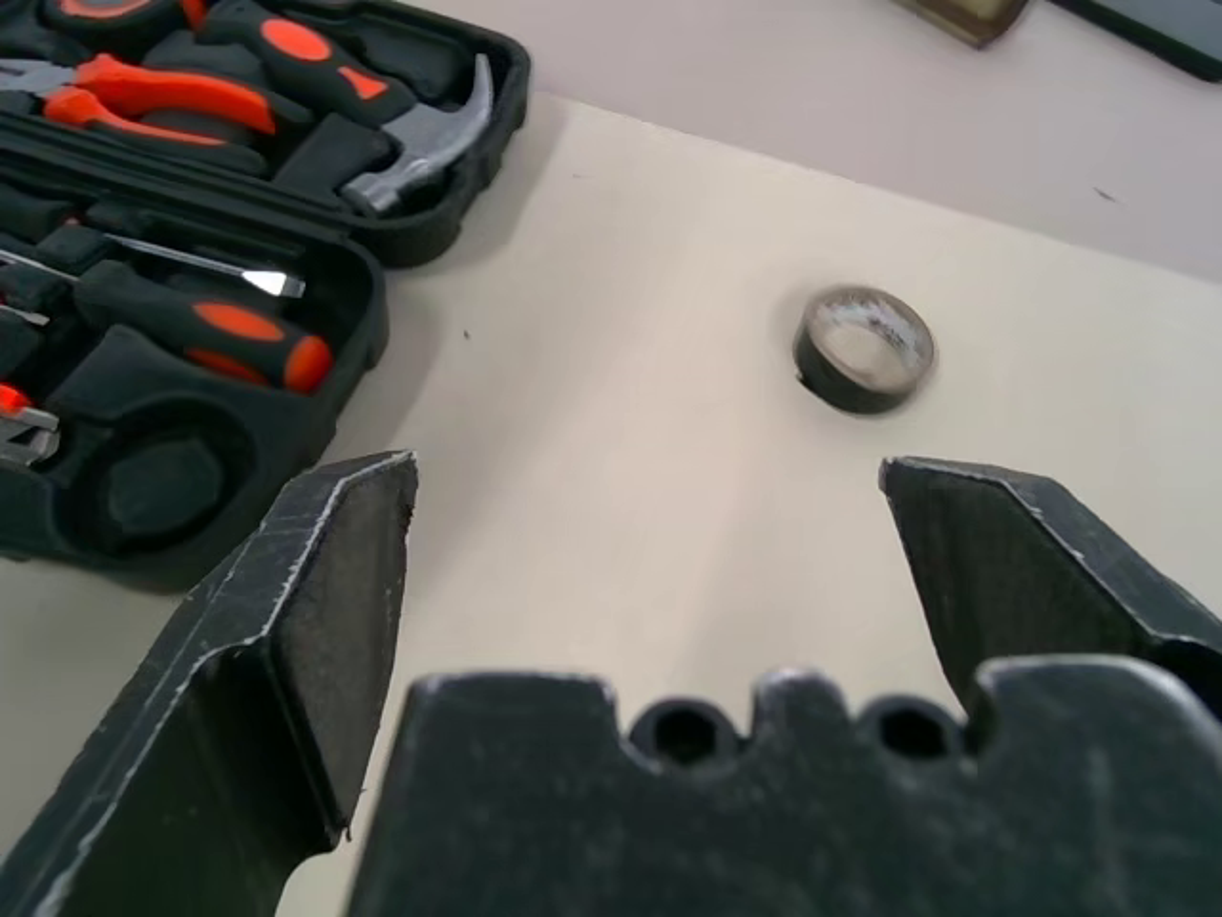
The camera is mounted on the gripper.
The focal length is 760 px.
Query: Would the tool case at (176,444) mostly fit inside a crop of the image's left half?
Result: Yes
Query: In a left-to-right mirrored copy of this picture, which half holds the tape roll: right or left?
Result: Left
